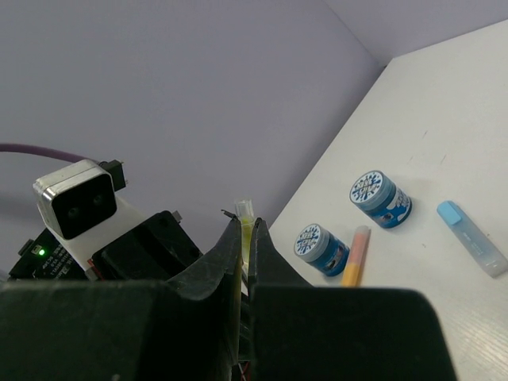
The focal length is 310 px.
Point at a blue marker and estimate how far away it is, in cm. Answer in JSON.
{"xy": [479, 245], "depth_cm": 34.4}
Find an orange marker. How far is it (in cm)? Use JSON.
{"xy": [352, 275], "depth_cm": 46.4}
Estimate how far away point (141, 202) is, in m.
0.74
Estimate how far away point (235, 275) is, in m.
0.09
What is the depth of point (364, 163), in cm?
64.2
